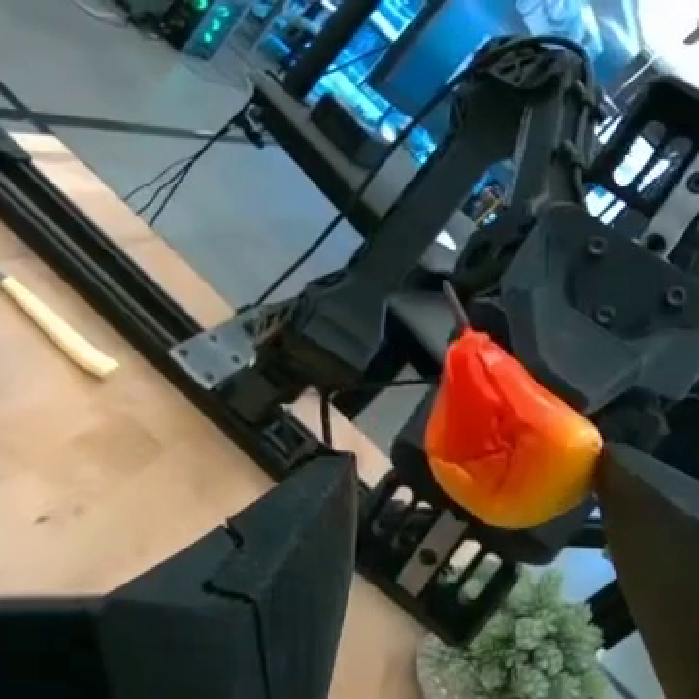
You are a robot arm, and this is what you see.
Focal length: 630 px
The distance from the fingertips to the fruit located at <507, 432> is 0.8 cm.
